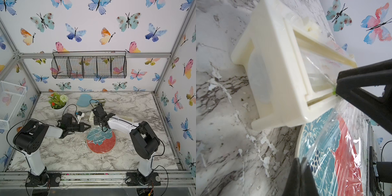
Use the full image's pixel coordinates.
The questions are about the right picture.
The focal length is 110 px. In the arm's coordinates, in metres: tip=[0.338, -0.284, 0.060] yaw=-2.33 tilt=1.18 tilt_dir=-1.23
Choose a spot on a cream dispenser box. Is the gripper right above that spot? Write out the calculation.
Cream dispenser box: pixel (280, 71)
Going straight down, the gripper lands at: (267, 162)
Error right in the image ~ -0.045 m (measured in the arm's xy plane; from this camera angle, the point appears right of the landing spot)
Error up in the image ~ 0.051 m
Image right, in the arm's axes = (cos(yaw), sin(yaw)) = (cos(-2.33), sin(-2.33)) = (-0.688, -0.725)
Image up, in the arm's axes = (-sin(yaw), cos(yaw)) = (0.725, -0.688)
Move = error right * image right + error up * image up = -0.045 * (-0.688, -0.725) + 0.051 * (0.725, -0.688) = (0.068, -0.002) m
New position = tip + move = (0.338, -0.284) + (0.068, -0.002) = (0.406, -0.286) m
Length of the move = sqrt(0.068**2 + (-0.002)**2) = 0.068 m
Lined up (within 0.02 m)? 0.068 >= 0.02, so no
